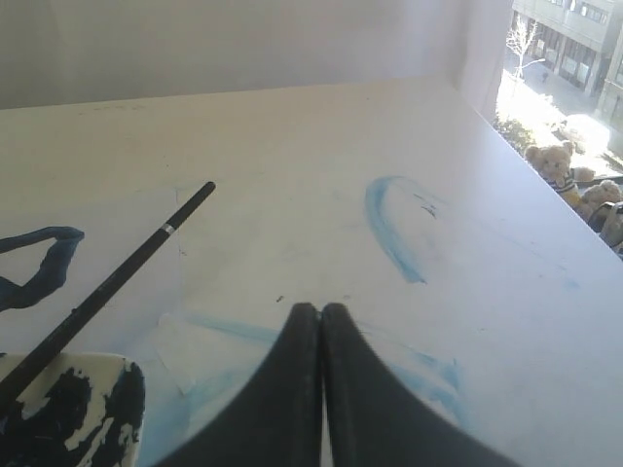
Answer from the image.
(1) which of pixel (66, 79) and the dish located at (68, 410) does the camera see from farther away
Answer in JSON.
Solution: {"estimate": "pixel (66, 79)"}
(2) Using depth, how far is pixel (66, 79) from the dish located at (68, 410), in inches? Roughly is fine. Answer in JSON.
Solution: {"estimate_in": 24}
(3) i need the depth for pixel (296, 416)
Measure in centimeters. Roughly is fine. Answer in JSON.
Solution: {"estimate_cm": 7}
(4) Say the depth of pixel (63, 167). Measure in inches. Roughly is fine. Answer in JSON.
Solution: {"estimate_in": 21}
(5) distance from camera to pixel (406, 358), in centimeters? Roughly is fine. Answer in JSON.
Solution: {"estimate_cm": 30}
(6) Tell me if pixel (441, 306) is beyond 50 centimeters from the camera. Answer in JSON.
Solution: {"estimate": false}
